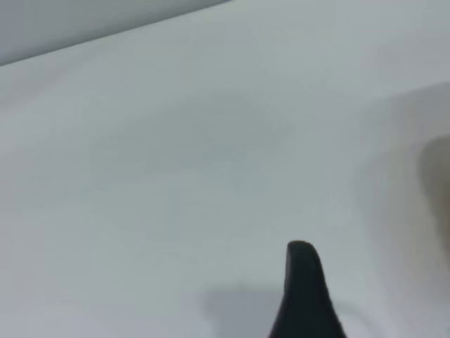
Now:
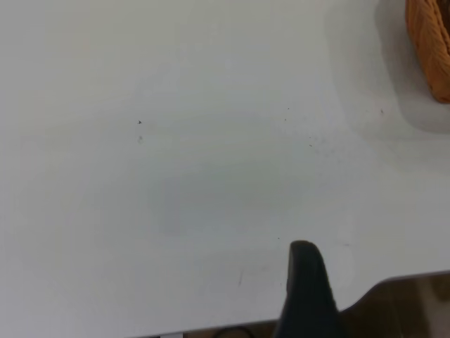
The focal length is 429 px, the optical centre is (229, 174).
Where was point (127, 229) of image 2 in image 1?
out of view
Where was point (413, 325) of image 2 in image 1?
out of view
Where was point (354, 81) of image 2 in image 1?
[396, 290]
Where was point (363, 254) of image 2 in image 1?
out of view
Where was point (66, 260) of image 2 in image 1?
out of view
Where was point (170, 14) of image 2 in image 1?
[147, 212]
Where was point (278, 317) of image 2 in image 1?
on the gripper
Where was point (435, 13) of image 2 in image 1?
out of view
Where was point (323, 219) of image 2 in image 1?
out of view
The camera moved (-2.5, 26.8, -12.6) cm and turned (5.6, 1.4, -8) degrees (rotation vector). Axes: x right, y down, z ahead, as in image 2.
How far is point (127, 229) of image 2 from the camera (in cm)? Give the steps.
In image 1: out of view, so can't triangulate
Depth ~ 43.6 cm
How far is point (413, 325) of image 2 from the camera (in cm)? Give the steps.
In image 1: out of view, so can't triangulate
Depth ~ 94.4 cm
